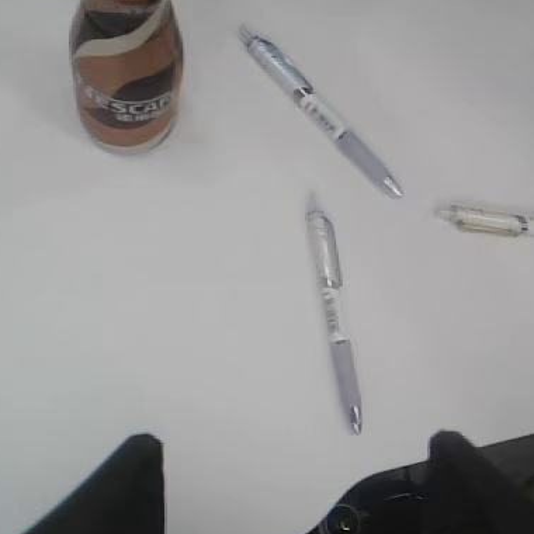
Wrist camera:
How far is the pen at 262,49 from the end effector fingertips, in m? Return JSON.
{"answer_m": 0.380}
